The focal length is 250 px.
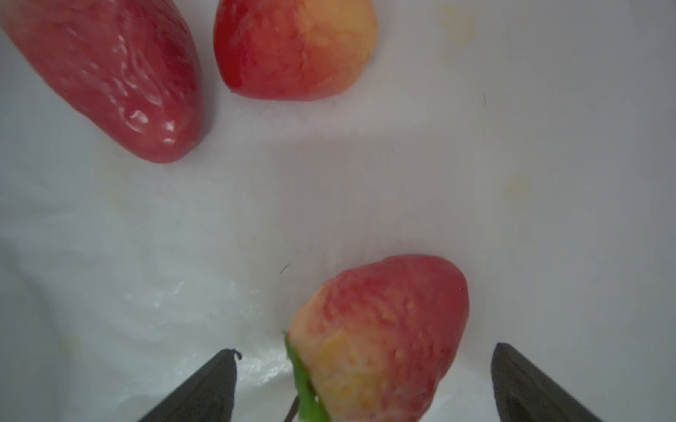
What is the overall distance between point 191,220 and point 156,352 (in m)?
0.06

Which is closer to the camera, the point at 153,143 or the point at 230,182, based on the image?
the point at 153,143

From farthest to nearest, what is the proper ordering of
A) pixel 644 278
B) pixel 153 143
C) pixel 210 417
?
pixel 644 278 → pixel 153 143 → pixel 210 417

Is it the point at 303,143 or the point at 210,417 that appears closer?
the point at 210,417

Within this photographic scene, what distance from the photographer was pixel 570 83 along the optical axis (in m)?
0.13

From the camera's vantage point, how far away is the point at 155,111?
0.10 meters

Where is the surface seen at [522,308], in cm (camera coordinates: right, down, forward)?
(9.2, 4.6, 12.2)

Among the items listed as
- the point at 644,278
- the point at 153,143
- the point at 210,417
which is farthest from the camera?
the point at 644,278

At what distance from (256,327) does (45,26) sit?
124mm

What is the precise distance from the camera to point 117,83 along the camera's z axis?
0.298ft

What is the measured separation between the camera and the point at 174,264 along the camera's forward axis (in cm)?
12.3

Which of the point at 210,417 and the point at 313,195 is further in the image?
the point at 313,195

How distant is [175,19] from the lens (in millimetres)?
102

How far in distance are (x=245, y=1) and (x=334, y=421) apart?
13.5 cm

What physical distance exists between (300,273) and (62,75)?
108 mm

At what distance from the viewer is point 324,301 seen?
90 mm

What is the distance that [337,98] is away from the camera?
12.8cm

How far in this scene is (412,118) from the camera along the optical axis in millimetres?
127

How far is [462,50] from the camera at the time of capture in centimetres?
13.0

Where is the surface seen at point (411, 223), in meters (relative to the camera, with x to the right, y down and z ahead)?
(0.037, 0.006, 0.124)

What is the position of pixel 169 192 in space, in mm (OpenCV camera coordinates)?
(-81, -8, 125)

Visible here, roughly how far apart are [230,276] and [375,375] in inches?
3.19

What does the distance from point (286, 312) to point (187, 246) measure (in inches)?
2.22
